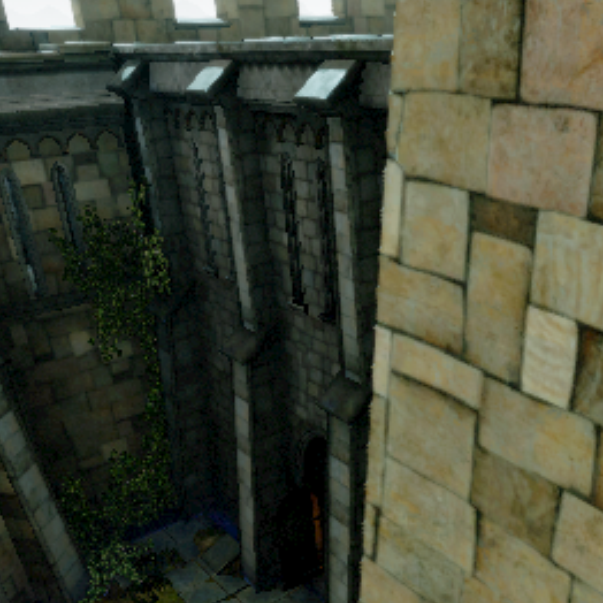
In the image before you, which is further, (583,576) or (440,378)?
(440,378)

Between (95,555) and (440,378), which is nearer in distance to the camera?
(440,378)

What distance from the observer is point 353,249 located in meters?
10.6

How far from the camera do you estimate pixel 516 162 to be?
2.83 m

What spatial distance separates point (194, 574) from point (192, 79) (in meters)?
9.98

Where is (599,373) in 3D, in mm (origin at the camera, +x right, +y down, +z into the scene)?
(1121, 273, 2625)

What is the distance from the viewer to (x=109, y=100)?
15.9 m

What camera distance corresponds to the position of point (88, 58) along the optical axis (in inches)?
613

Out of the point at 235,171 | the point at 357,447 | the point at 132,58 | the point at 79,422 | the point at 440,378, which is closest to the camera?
the point at 440,378

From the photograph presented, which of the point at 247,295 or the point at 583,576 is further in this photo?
the point at 247,295

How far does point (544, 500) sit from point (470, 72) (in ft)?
5.78

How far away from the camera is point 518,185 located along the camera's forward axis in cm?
284

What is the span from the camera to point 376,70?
979 cm

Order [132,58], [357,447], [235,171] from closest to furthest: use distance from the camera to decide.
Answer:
1. [357,447]
2. [235,171]
3. [132,58]

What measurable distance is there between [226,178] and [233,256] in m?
1.38

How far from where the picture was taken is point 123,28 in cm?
1964

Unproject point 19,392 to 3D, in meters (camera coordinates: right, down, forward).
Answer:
(-5.51, 1.94, 15.57)

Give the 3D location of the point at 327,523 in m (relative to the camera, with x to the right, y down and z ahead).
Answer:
(0.48, 3.85, 12.31)

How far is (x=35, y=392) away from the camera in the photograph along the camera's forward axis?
53.4 ft

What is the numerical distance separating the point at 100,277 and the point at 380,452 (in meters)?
13.4

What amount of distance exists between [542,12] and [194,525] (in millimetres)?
16762

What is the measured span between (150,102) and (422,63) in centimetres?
1313

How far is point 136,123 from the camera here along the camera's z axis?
15.9 meters
